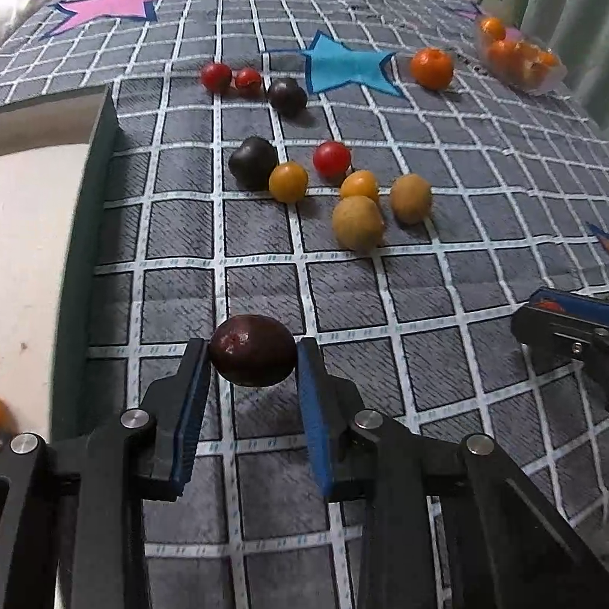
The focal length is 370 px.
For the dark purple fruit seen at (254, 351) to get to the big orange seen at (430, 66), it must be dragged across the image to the right.
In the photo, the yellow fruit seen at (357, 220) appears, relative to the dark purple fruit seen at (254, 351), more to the right.
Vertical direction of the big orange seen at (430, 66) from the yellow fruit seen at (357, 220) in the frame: up
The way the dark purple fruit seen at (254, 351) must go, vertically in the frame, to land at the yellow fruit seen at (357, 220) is up.
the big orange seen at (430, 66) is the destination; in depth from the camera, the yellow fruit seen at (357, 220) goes farther
